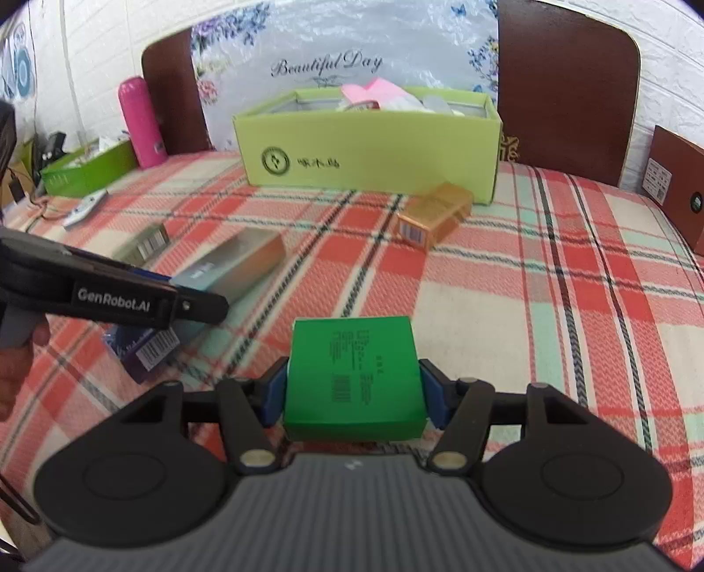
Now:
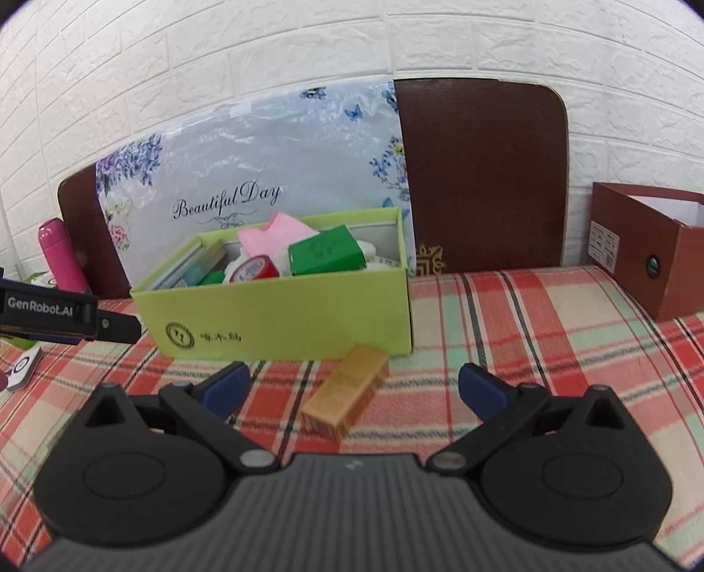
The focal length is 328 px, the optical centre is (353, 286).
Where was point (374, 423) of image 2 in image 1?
[458, 245]
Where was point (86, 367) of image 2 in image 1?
[159, 198]
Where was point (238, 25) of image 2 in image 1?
out of view
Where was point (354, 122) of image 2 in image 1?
[458, 17]
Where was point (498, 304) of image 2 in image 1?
[564, 191]
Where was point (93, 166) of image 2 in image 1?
[189, 29]
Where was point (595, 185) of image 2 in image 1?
[657, 128]
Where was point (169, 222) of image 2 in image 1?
[266, 79]
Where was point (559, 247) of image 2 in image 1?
[618, 171]
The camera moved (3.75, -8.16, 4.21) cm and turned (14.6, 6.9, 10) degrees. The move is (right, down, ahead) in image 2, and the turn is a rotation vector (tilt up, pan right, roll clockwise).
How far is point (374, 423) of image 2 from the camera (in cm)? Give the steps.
Same point in image 1: (458, 245)
Lens distortion: too large to triangulate
Depth by eye ≈ 23.0 cm
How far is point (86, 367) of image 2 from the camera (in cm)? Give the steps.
Same point in image 1: (159, 198)
Lens distortion: too large to triangulate
Depth by eye ≈ 32.0 cm
